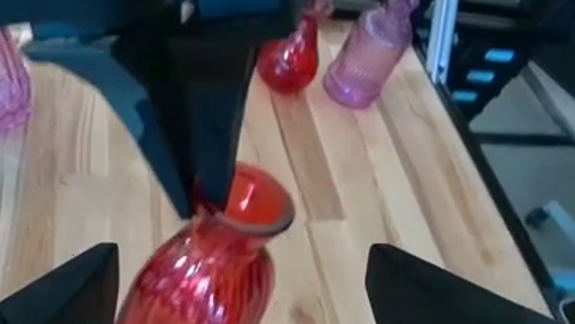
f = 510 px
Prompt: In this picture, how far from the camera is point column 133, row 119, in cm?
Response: 15.0

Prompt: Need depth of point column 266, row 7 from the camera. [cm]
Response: 12.4

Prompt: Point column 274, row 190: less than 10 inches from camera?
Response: yes

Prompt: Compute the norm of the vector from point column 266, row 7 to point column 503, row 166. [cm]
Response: 201.4

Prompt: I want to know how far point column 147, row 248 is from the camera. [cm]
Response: 40.8

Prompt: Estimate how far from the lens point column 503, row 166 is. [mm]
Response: 1985

